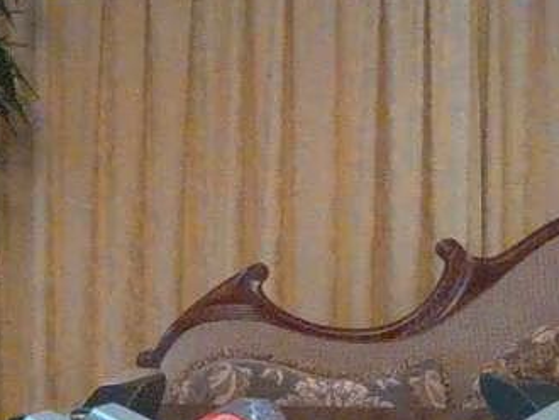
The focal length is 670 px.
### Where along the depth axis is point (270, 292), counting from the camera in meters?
2.42 metres from the camera.

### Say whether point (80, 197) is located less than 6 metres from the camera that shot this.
yes

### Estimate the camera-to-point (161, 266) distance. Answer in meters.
2.49 metres from the camera.

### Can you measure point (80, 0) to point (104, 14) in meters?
Approximately 0.10 metres.

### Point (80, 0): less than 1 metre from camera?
no

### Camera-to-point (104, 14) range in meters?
I'd estimate 2.50 metres.

